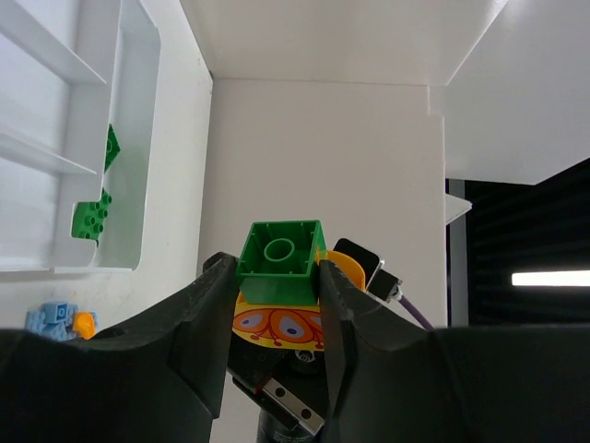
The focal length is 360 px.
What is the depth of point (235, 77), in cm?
84.0
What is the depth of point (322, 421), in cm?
21.3
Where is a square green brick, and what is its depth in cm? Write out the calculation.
Position in the image: (277, 271)
Opposite edges: (281, 221), (281, 304)
Span in the image = 304 - 221 = 83 px
Actual span: about 3.7 cm
Depth = focal length * actual span / span in the image = 360 * 3.7 / 83 = 16.0 cm
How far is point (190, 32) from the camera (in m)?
0.632
